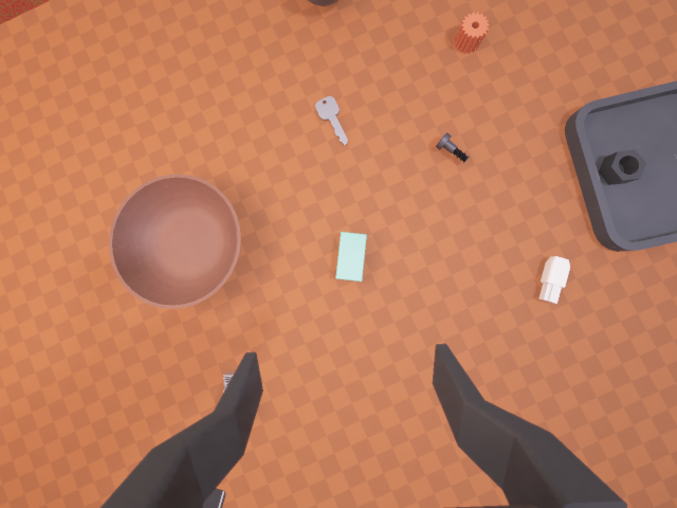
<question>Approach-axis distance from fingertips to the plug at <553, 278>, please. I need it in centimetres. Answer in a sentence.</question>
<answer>The approach-axis offset between the TCP and the plug at <553, 278> is 14.3 centimetres.</answer>
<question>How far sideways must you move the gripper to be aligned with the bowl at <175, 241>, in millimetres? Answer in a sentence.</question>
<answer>Lining my fingers up with the bowl at <175, 241> takes a sideways move of 157 millimetres to the left.</answer>
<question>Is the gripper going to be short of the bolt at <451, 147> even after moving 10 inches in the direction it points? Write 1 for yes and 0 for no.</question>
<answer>0</answer>
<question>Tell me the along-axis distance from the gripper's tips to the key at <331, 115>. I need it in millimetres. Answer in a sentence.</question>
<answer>The forward offset of the key at <331, 115> from the gripper's fingertips along the gripper's pointing direction is 223 millimetres.</answer>
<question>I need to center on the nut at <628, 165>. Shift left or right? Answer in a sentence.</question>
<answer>The side of the gripper that the nut at <628, 165> is on is the right.</answer>
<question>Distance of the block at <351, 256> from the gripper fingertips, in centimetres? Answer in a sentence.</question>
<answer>From the fingertips, the distance to the block at <351, 256> comes to 16.0 centimetres.</answer>
